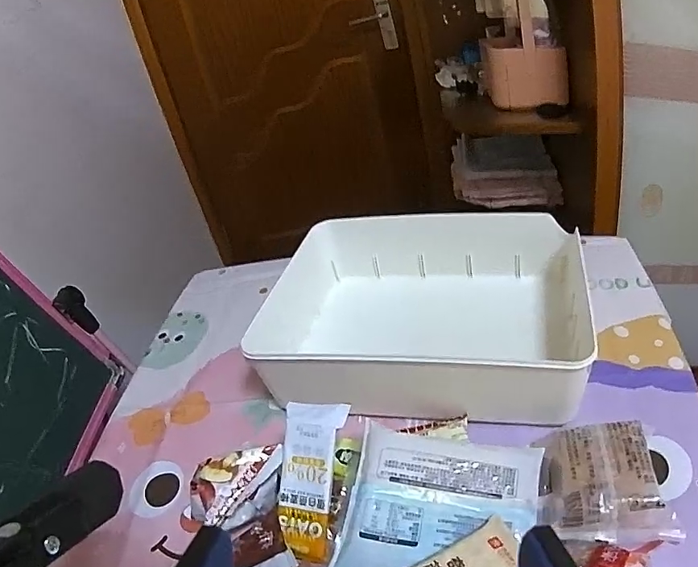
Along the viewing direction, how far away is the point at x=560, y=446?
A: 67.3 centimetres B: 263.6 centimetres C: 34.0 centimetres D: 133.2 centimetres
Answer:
C
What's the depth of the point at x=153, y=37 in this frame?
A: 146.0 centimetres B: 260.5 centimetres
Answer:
A
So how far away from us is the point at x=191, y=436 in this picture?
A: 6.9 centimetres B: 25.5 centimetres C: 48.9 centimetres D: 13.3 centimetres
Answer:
C
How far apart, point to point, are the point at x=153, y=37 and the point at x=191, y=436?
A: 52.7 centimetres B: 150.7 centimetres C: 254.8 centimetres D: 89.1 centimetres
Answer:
B
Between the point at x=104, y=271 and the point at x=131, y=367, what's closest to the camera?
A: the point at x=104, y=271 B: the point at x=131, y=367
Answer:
B
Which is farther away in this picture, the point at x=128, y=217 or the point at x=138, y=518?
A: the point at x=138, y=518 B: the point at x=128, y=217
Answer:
B
